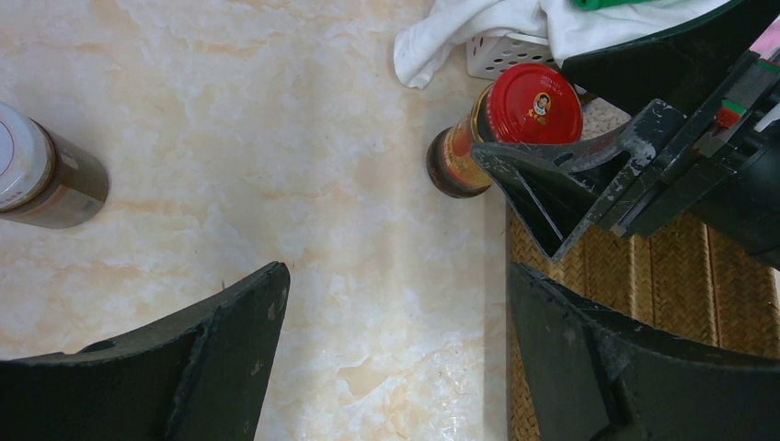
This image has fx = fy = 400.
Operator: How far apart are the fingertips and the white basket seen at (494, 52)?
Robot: Estimated at 27cm.
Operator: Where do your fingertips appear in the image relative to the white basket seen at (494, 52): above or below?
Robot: In the image, the fingertips are below the white basket seen at (494, 52).
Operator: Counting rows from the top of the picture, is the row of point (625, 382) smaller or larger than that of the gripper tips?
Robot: The row number is larger for point (625, 382).
